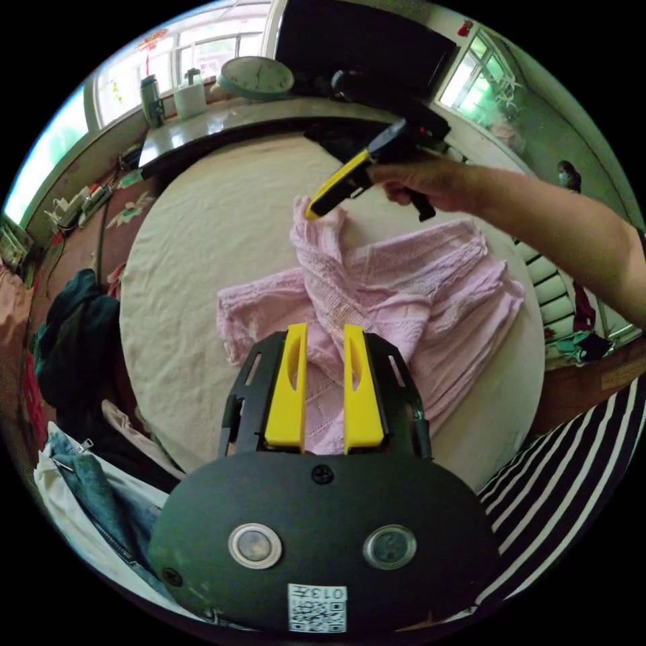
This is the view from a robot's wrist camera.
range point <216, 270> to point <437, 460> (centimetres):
40.0
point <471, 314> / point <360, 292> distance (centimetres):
19.0
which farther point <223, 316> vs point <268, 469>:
point <223, 316>
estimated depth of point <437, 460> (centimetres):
20.2
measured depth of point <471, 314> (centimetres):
24.9
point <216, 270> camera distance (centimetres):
21.6
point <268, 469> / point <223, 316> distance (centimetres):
17.8
